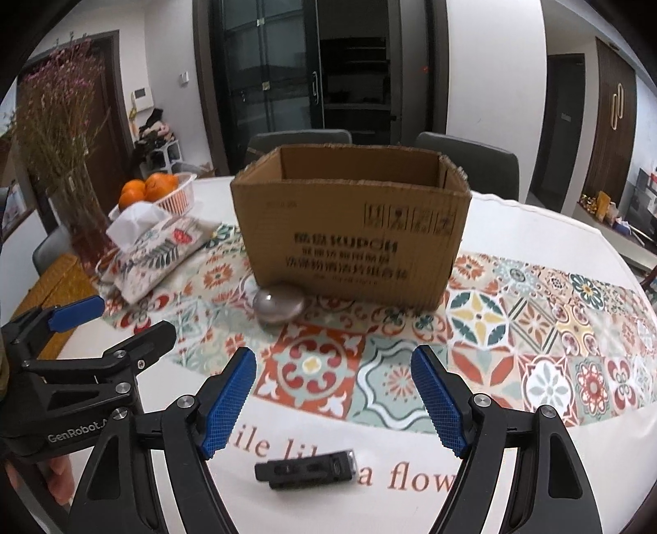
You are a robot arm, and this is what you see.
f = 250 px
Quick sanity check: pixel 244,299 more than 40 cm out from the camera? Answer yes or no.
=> No
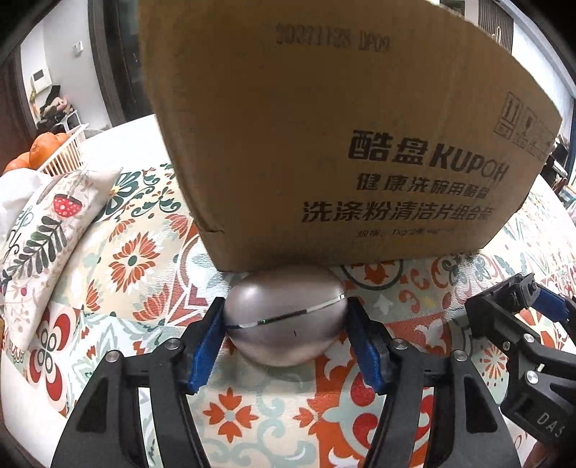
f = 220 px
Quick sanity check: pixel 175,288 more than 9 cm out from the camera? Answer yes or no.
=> Yes
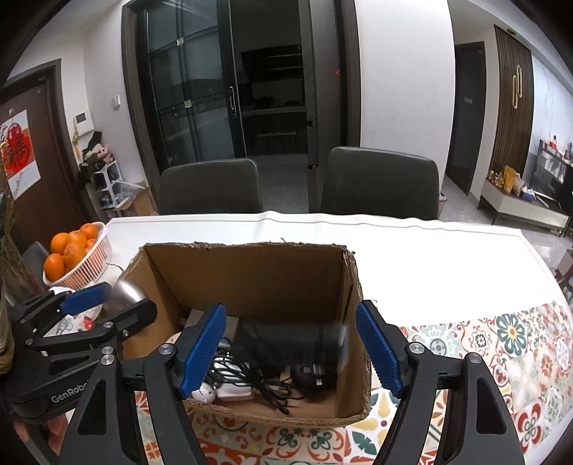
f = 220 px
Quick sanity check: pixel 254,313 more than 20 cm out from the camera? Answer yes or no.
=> Yes
